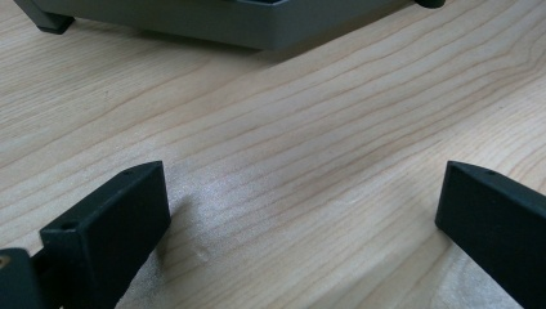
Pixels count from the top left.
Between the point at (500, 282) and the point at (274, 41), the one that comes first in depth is the point at (500, 282).
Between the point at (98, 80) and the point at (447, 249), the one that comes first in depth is the point at (447, 249).
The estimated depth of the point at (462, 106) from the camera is 9.9 centimeters.
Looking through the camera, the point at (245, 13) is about 8.7 centimeters away.
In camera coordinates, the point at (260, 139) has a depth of 9.2 centimeters.
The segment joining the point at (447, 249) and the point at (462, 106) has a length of 5.3 centimeters.
